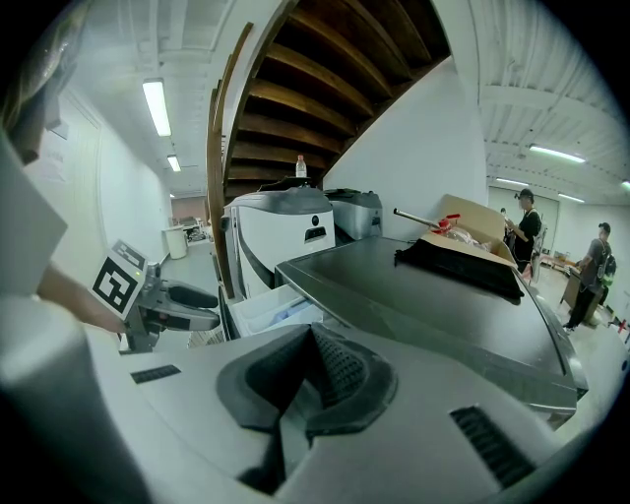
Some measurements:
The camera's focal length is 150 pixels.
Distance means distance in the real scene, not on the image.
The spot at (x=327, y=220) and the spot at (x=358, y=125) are 51.1 in apart.
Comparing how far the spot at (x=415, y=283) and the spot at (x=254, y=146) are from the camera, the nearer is the spot at (x=415, y=283).
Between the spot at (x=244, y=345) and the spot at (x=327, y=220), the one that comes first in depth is the spot at (x=244, y=345).
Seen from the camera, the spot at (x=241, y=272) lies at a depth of 30.5 in.
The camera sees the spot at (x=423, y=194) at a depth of 43.4 in.
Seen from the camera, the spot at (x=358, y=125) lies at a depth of 49.4 in.
